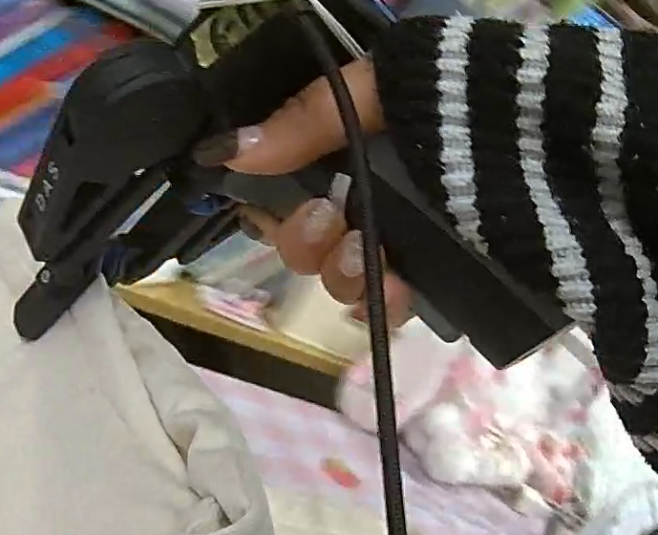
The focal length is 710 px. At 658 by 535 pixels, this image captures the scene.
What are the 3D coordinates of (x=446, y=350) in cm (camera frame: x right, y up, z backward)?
(11.3, -7.7, -67.5)

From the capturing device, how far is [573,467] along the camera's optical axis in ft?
2.540

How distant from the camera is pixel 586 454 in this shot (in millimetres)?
805

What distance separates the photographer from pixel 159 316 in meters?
0.614

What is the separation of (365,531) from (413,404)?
175 mm

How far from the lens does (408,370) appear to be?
674 mm

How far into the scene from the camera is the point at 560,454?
761 millimetres

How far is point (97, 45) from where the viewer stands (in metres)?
0.561

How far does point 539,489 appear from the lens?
0.742 meters

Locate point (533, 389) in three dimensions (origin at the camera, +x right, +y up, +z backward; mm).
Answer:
(212, -119, -707)

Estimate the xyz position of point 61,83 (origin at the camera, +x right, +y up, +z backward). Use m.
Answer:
(-0.218, 0.162, -0.559)

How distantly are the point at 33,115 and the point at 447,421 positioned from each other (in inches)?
18.28

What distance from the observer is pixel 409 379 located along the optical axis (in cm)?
67.1

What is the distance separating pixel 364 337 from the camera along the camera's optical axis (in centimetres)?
72.1
